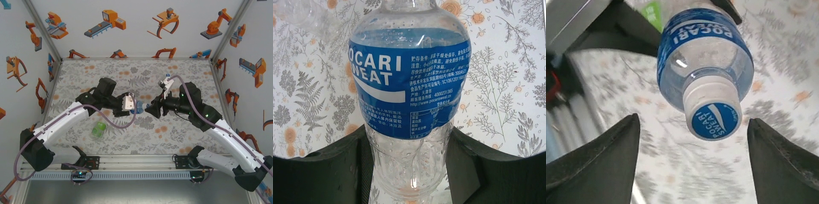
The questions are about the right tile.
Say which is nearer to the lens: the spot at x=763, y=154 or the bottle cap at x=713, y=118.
the spot at x=763, y=154
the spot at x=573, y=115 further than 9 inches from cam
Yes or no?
yes
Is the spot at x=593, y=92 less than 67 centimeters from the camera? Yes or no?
yes
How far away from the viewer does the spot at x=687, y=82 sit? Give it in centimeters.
around 17.9 centimeters
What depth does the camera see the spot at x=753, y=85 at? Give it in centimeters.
around 43.8 centimeters
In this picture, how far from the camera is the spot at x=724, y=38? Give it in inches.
around 7.0 inches
